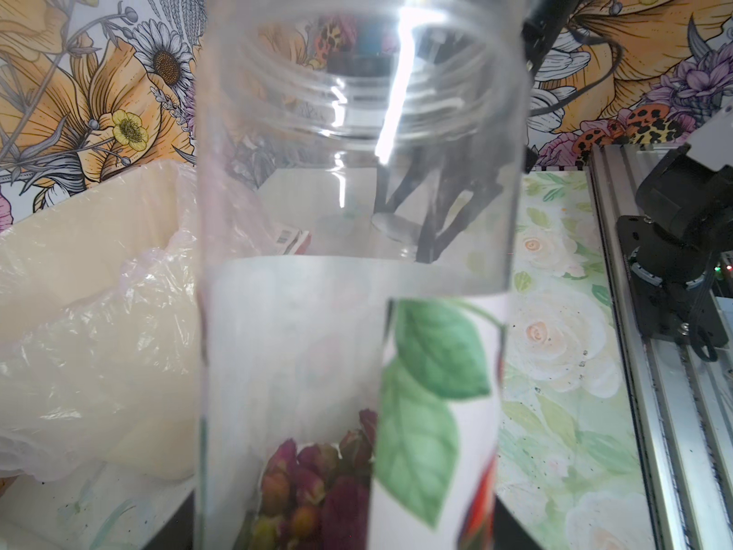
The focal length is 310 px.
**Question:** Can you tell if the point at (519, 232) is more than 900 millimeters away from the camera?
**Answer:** No

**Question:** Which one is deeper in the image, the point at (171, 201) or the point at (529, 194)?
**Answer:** The point at (529, 194)

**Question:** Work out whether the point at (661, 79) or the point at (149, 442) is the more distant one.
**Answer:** The point at (661, 79)

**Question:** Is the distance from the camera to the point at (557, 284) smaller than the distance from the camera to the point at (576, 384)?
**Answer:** No

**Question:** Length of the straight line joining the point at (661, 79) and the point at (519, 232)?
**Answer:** About 338 millimeters

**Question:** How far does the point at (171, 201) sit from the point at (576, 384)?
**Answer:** About 493 millimeters

